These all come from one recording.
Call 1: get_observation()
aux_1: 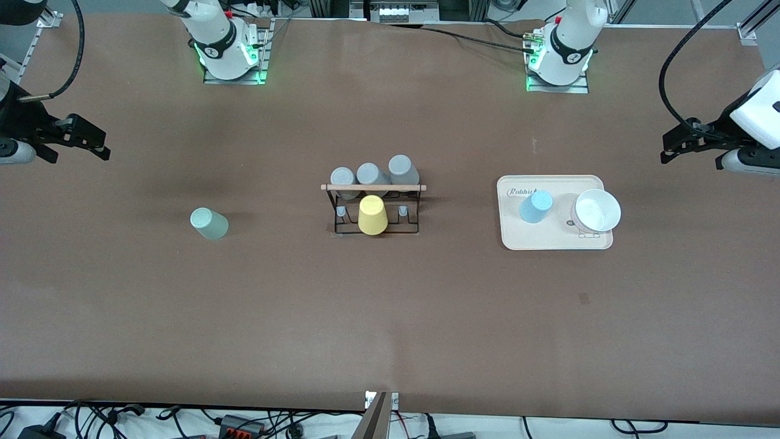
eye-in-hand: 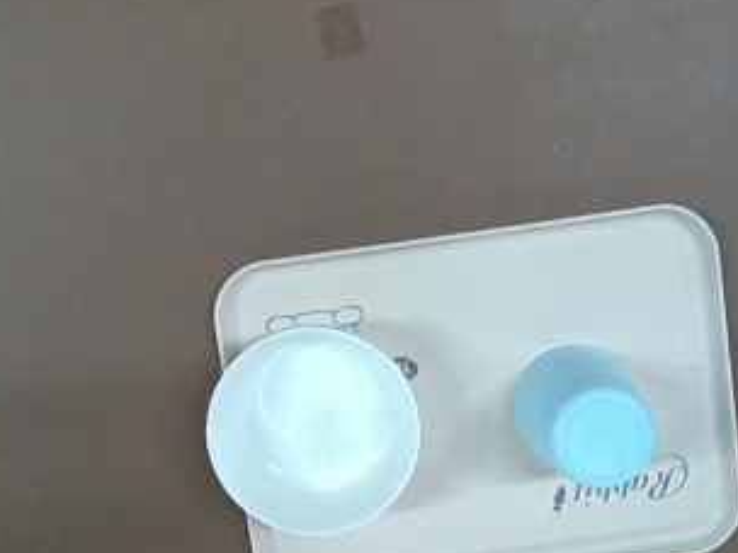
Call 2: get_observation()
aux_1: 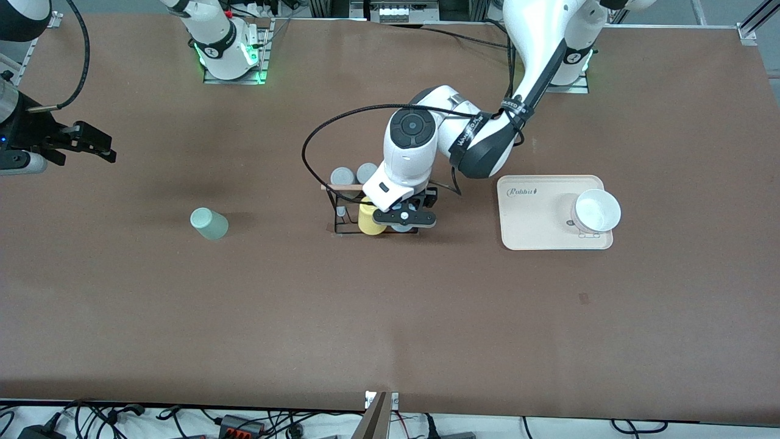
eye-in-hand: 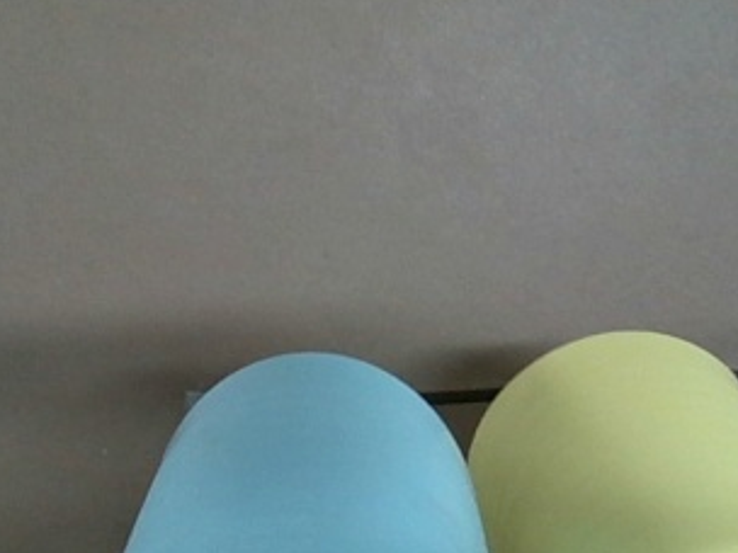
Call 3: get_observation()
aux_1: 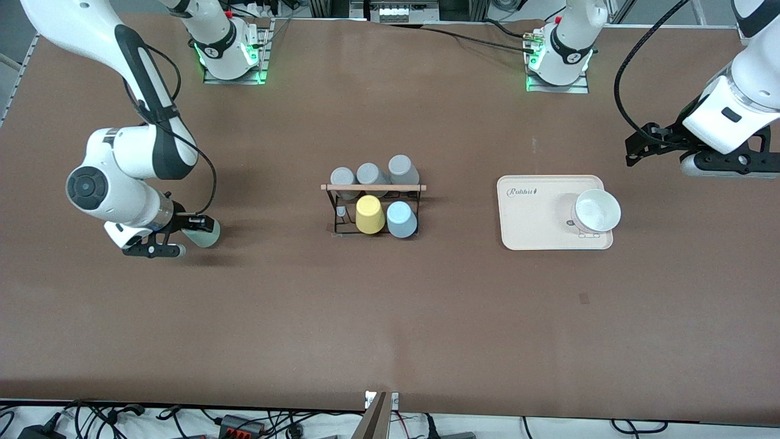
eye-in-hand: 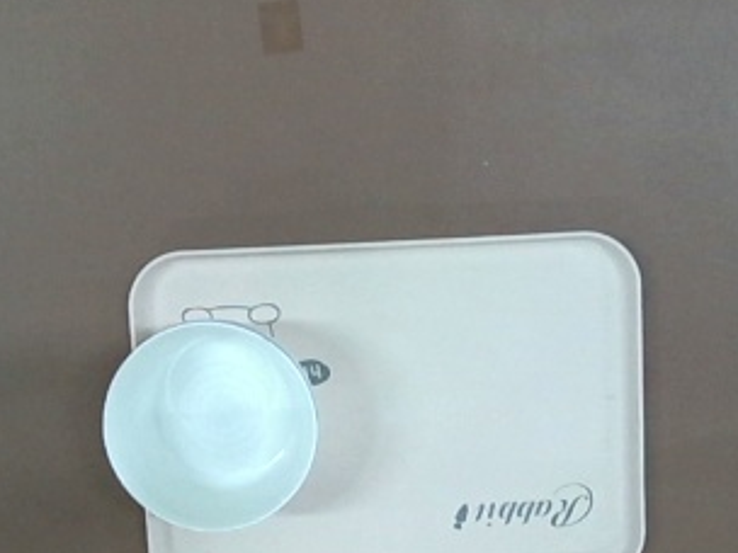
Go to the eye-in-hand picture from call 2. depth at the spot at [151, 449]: 317 mm
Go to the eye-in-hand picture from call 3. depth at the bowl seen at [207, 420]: 561 mm
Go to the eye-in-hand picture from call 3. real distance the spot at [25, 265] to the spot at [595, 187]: 348 mm
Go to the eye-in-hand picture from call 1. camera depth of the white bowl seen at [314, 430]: 564 mm
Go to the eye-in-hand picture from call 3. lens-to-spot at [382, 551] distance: 582 mm
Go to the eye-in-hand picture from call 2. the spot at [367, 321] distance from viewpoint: 317 mm
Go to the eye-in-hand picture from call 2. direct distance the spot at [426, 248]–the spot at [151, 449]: 115 mm
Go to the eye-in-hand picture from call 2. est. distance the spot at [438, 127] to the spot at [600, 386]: 134 mm
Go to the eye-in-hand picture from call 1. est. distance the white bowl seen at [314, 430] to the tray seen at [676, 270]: 240 mm
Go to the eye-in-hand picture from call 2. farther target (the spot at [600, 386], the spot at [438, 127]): the spot at [438, 127]
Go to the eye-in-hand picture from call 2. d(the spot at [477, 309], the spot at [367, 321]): 37 mm
